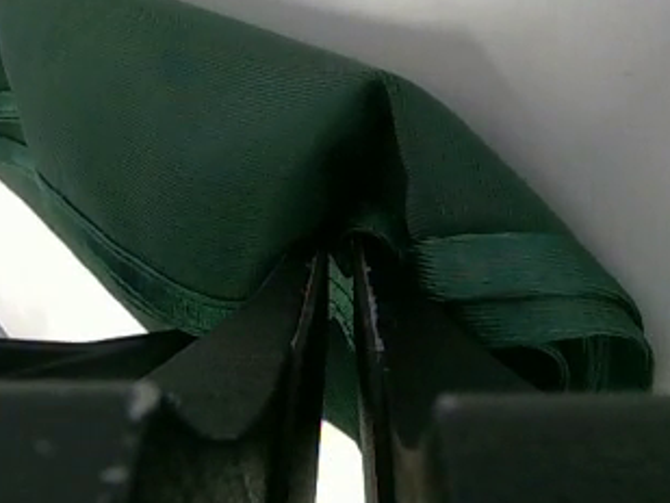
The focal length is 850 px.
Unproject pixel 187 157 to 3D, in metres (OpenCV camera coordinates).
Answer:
(-0.025, -0.016, 0.146)

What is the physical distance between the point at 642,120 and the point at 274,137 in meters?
0.06

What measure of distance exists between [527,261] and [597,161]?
0.02 meters

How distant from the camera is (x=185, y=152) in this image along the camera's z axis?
146 millimetres

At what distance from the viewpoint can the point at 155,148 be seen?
0.15 m

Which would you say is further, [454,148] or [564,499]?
[454,148]

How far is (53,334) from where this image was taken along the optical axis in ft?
1.26

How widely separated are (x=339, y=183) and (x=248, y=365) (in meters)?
0.05

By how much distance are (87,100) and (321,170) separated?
5.6 centimetres

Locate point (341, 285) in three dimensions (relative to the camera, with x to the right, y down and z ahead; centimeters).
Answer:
(0.1, 0.5, 13.8)

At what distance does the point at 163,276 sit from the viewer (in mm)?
156

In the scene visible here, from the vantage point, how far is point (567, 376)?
0.12 meters

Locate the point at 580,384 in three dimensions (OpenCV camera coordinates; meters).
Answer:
(0.033, 0.018, 0.117)

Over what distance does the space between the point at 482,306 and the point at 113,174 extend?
0.257ft

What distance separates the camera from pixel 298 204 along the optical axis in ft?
0.44

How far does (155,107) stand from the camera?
151mm

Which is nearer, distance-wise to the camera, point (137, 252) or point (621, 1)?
point (621, 1)

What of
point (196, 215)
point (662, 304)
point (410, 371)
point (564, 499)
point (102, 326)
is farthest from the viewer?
point (102, 326)

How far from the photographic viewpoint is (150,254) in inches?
6.15

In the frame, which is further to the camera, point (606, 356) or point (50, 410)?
point (606, 356)

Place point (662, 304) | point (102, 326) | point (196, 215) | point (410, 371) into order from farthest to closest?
point (102, 326)
point (196, 215)
point (662, 304)
point (410, 371)

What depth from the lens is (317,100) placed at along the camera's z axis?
0.430 ft
